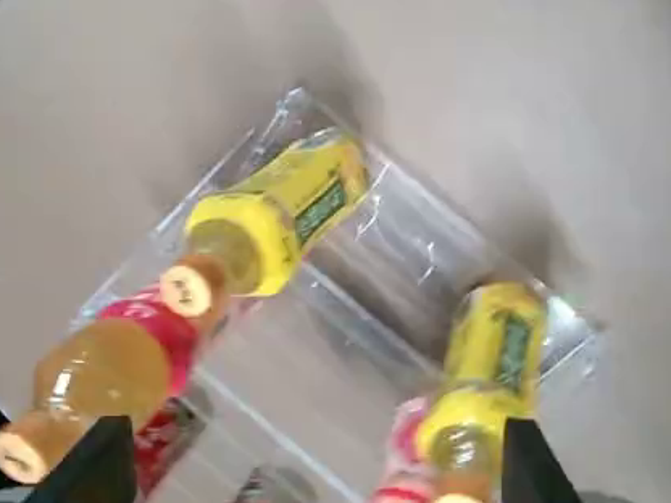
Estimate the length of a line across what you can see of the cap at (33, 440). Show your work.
Real size ~ 3.4 cm
Opposite edges: (3, 471), (57, 417)
Apparent size = sqrt((57 - 3)**2 + (471 - 417)**2) = 76 px
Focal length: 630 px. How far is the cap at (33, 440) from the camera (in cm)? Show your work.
Depth = focal length * real size / apparent size = 630 * 3.4 / 76 = 28.2 cm
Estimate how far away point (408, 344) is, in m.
0.550
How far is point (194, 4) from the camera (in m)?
0.496
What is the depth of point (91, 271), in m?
0.642
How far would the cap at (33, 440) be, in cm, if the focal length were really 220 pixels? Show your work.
Depth = focal length * real size / apparent size = 220 * 3.4 / 76 = 9.8 cm
